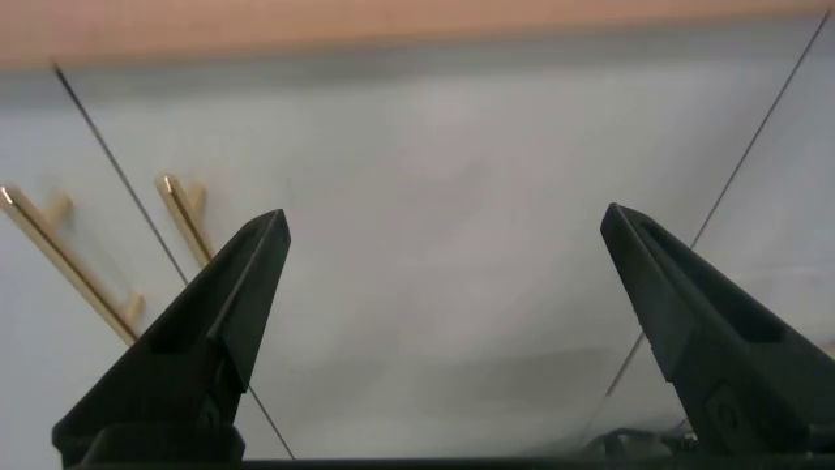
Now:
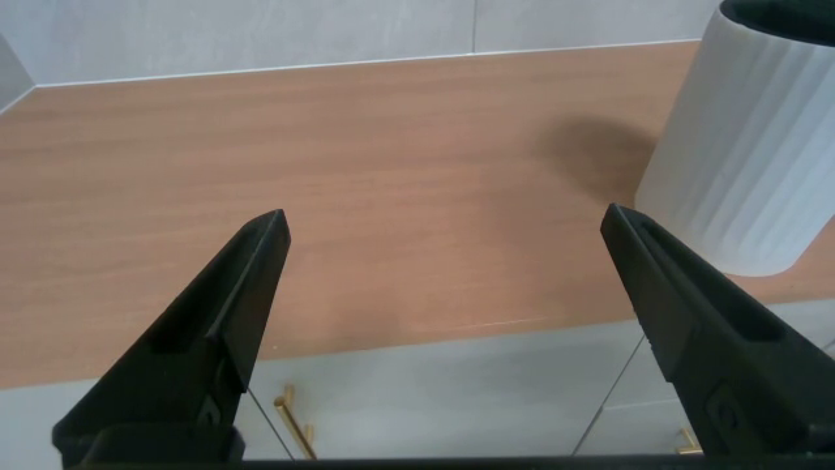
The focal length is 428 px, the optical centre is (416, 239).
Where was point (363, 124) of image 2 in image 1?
out of view
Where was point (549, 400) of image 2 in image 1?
[592, 304]
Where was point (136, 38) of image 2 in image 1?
out of view
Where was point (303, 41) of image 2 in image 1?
out of view
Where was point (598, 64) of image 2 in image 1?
out of view
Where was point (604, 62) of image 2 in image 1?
out of view
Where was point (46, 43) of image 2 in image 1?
out of view
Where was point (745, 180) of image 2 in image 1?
out of view
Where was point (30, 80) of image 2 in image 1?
out of view
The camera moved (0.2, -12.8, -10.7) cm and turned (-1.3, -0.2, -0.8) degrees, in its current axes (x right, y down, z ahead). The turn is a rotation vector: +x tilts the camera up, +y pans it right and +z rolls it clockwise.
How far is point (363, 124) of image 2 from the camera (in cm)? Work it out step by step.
In image 1: out of view, so can't triangulate
Estimated depth ≈ 51.8 cm
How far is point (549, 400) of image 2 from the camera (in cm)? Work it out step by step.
In image 1: (592, 304)
Lens distortion: small
With the camera's turn undone = (592, 304) rotated by (1.3, 0.2, 0.8) degrees = (592, 297)
Parallax in y = 297 - 400 = -103 px
Pixels from centre = 297 - 239 = 58 px
Depth = (focal length * move down - pixels from centre * move ahead) / parallax = (428 * (-12.8) - 58 * (-10.7)) / (-103) = (-5478.4 - (-620.6)) / (-103) = -4857.8 / (-103) = 47.2 cm
